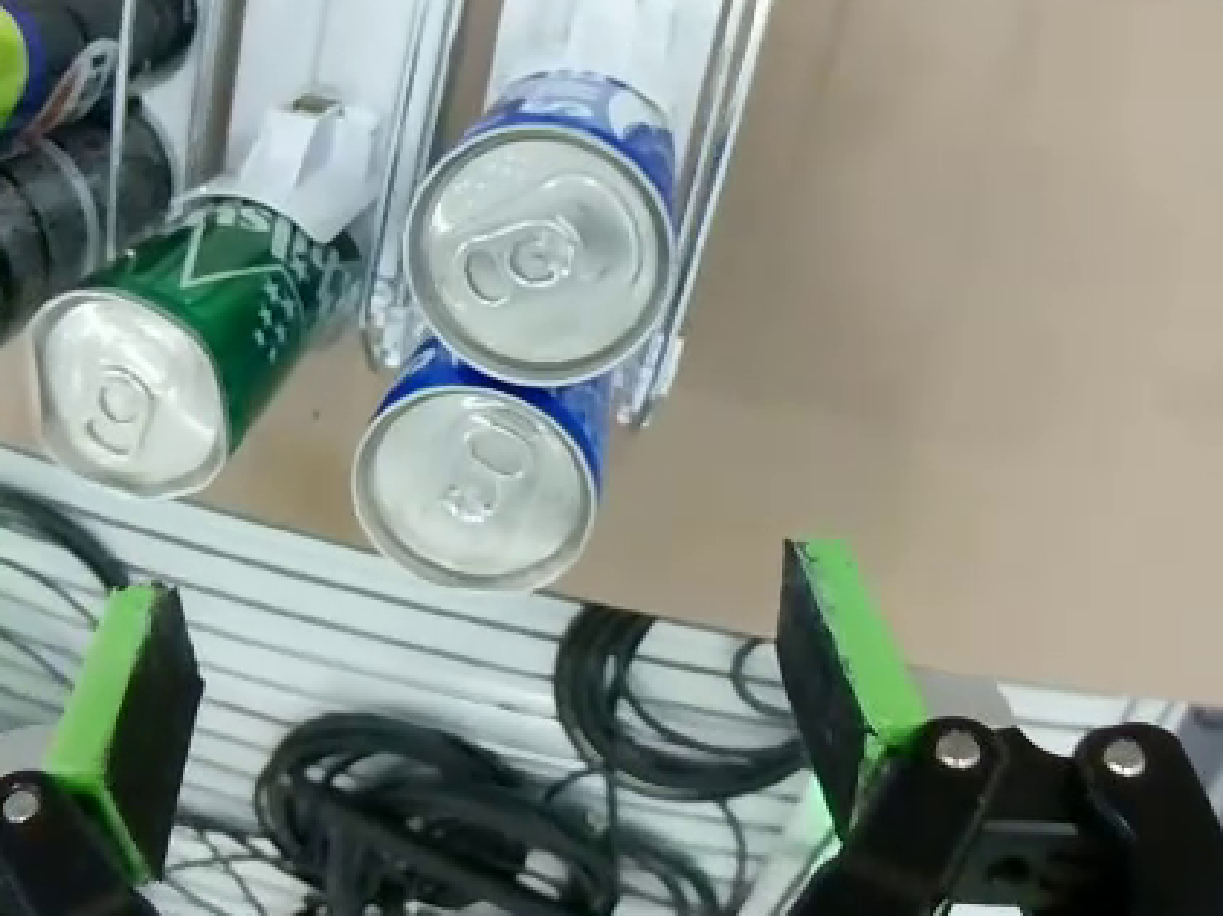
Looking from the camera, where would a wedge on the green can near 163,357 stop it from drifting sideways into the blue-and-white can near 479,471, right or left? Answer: right
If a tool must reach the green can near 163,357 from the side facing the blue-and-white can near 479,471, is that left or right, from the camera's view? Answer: right
